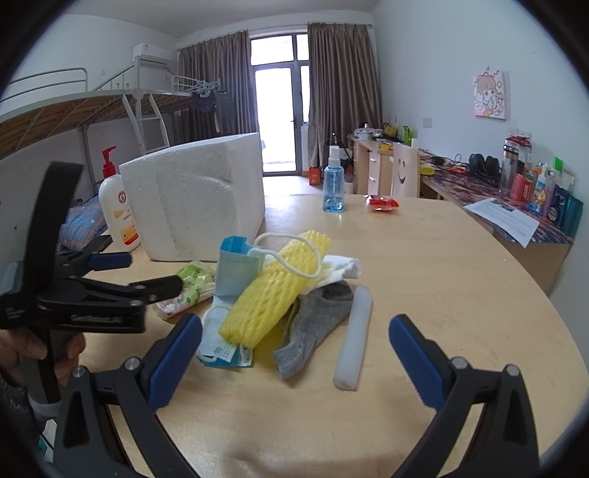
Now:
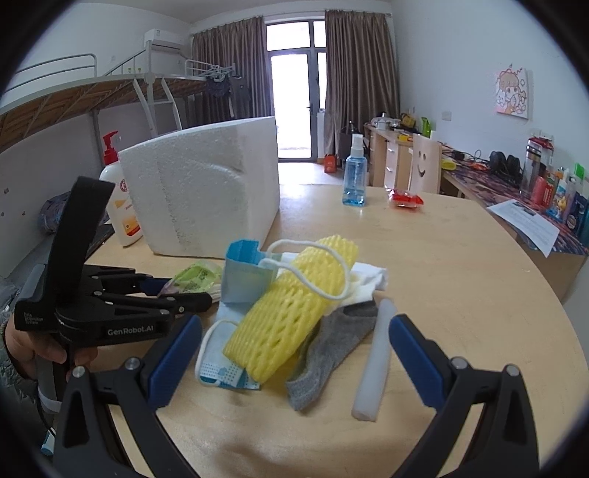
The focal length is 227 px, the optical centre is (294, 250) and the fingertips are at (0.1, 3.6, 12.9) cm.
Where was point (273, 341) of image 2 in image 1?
[259, 310]
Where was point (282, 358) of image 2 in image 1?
[268, 325]
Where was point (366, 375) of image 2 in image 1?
[344, 348]
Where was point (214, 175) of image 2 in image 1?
[207, 186]
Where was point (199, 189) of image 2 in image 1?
[193, 198]
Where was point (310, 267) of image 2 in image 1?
[290, 255]
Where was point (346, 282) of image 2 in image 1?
[319, 265]
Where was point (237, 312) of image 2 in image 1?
[230, 302]
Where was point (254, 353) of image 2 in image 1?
[244, 321]
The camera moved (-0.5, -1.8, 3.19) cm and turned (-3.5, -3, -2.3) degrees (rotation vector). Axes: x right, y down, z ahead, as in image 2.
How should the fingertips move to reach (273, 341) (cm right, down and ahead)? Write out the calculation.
Match in image 1: (259, 310)
Lens distortion: too large to triangulate
Depth by eye ≈ 11.3 cm
Right of the camera ≈ -1.2 cm
Down from the camera ≈ 4.8 cm
From the fingertips = (right, down, depth) - fingertips = (-1.2, 4.8, 11.3) - (0.1, 3.6, 12.9) = (-1.3, 1.2, -1.6) cm
Between the fingers? yes
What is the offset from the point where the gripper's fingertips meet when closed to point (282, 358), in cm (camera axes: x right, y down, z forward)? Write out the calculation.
Match in image 1: (268, 325)
Lens distortion: too large to triangulate
Depth by eye ≈ 11.0 cm
Right of the camera ≈ -0.6 cm
Down from the camera ≈ 5.7 cm
From the fingertips = (right, down, depth) - fingertips = (-0.6, 5.7, 11.0) - (0.1, 3.6, 12.9) = (-0.7, 2.1, -1.9) cm
Between the fingers? maybe
